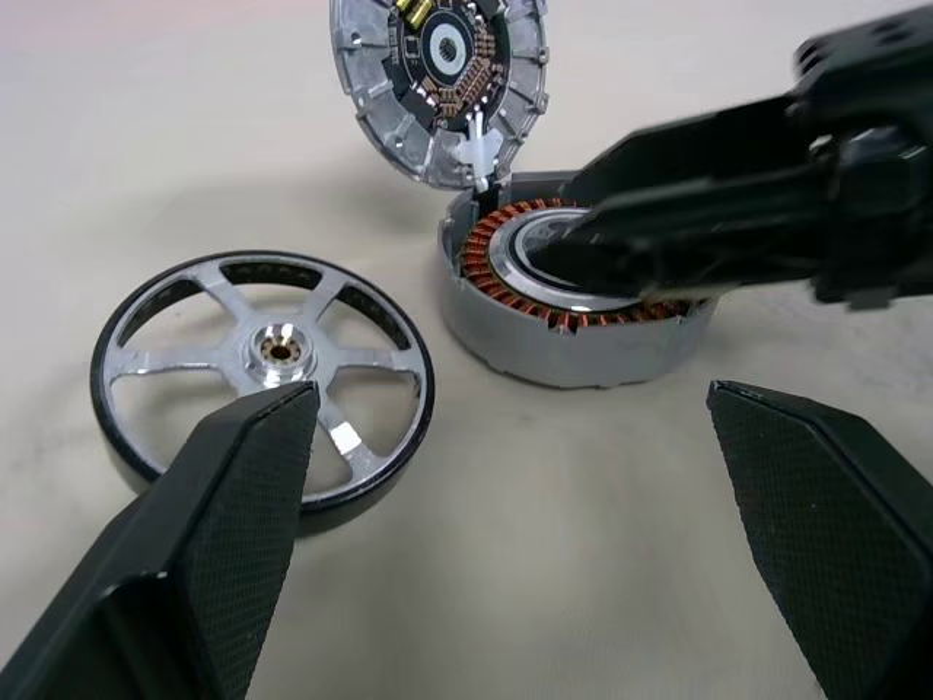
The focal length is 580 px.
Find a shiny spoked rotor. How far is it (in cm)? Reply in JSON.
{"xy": [273, 349], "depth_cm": 14.7}
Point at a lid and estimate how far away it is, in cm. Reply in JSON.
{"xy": [442, 76], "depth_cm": 19.7}
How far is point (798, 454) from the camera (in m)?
0.08
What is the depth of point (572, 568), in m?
0.14
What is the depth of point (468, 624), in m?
0.12
